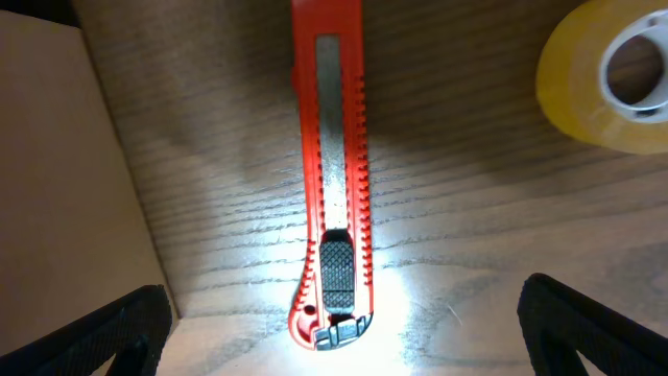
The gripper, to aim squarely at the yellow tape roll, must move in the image up.
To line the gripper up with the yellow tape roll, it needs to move 9.1 cm to the right.
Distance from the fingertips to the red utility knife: 5.2 cm.
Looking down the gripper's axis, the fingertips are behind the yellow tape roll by 3.7 cm.
